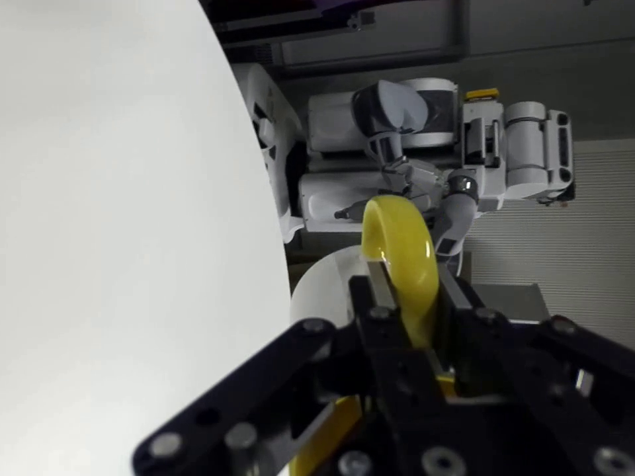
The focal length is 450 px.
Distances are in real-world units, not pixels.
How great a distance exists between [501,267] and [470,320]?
263.7cm

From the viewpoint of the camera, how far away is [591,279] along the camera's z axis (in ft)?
7.99

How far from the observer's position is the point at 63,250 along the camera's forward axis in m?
0.33

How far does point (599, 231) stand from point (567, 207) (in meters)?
0.20

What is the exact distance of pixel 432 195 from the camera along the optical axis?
108.6 cm

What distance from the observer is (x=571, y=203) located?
2395 mm

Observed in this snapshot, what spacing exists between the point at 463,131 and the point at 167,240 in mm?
1496

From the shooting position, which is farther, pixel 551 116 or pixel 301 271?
pixel 301 271

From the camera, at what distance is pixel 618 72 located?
2233mm

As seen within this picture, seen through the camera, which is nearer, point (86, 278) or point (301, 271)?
point (86, 278)

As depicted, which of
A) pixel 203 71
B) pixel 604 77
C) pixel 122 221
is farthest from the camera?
pixel 604 77

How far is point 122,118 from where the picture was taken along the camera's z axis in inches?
15.56

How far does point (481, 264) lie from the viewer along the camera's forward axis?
2.59m

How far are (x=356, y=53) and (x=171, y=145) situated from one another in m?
2.34

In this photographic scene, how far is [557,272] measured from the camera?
248.0 centimetres

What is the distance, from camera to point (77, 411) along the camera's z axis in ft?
1.13

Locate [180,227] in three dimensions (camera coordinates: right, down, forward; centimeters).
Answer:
(-14.5, -1.1, 47.9)

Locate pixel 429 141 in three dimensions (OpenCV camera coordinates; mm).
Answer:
(428, -368, 1729)

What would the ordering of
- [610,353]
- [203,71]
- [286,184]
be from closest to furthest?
1. [610,353]
2. [203,71]
3. [286,184]

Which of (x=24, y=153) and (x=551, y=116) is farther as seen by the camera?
(x=551, y=116)

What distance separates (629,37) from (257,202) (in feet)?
7.88

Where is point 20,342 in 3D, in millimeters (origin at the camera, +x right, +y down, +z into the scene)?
(-196, 69, 300)

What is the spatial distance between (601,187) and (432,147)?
1.16 metres
